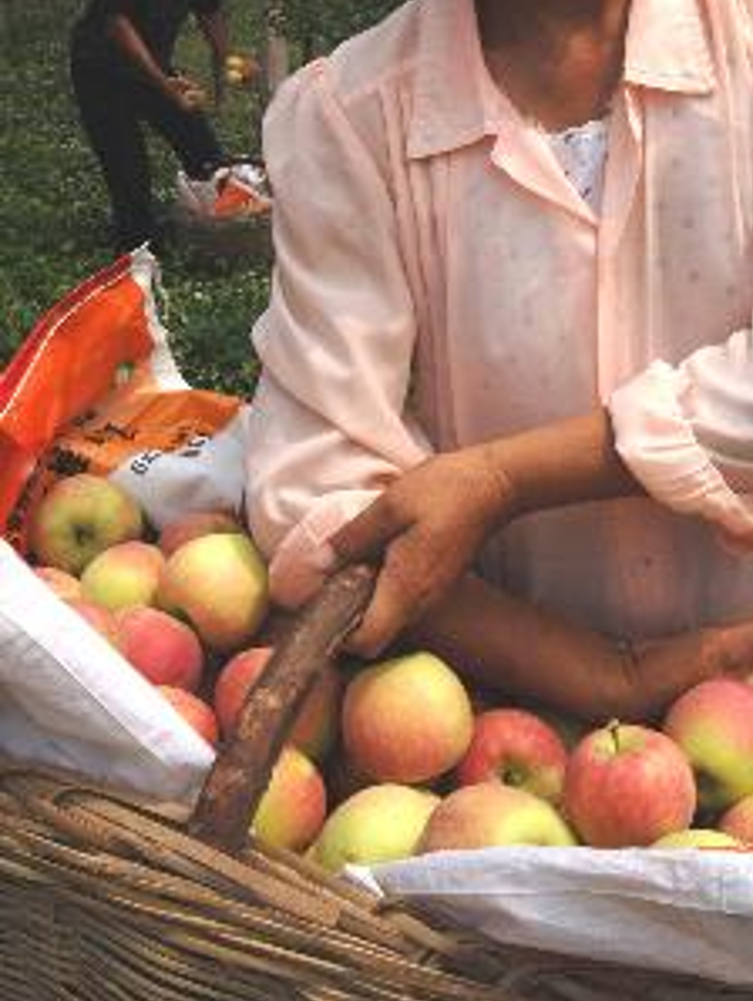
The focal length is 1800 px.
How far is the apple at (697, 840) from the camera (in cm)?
111.4
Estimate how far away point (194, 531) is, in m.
1.551
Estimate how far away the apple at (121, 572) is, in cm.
150.5
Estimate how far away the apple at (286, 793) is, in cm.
121.5
